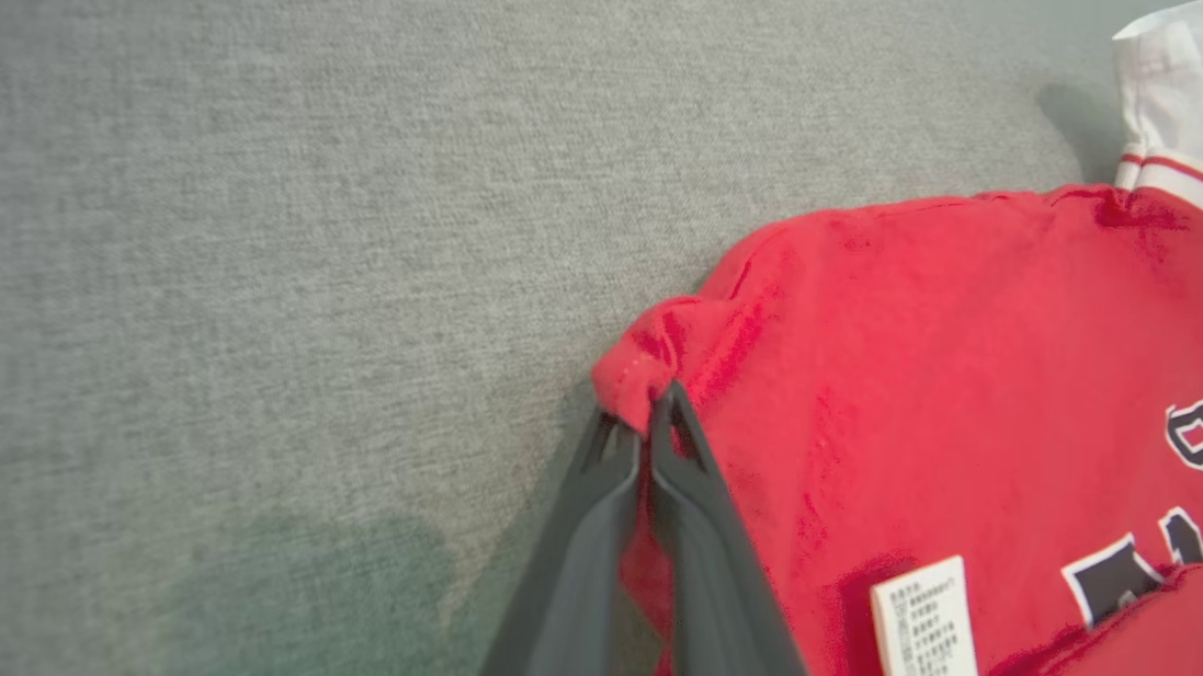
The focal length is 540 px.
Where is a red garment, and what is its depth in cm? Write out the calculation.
Location: (994, 373)
Edge pixels: (867, 208), (1141, 594)
Apparent size = √((1141 − 867)² + (594 − 208)²) = 473 px
Physical size ≈ 14.0 cm
Distance = focal length × physical size / apparent size = 540 × 14.0 / 473 = 16.0 cm
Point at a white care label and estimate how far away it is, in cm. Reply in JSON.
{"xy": [920, 599], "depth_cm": 11.0}
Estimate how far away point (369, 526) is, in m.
0.09
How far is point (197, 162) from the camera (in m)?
0.10
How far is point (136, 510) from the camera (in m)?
0.08
